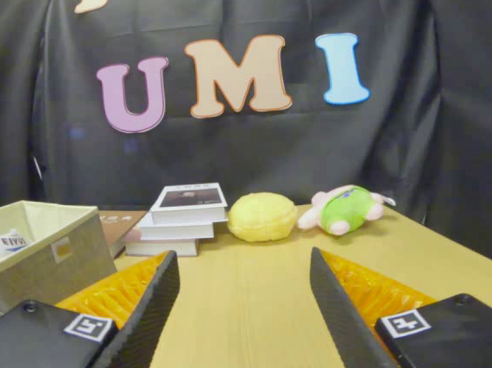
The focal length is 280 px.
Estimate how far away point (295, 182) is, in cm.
107.8
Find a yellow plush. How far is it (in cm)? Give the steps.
Position in the image: (261, 214)
Edge pixels: (228, 217), (297, 217)
Span in pixels = 297 - 228 = 69 px
True span ≈ 16.2 cm
Depth = focal length × true span / span in pixels = 280 × 16.2 / 69 = 65.7 cm
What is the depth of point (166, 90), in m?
1.071
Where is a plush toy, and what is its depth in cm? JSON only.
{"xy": [345, 207], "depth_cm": 60.9}
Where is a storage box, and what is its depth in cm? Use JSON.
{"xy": [61, 263], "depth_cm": 28.7}
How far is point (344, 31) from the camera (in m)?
1.017
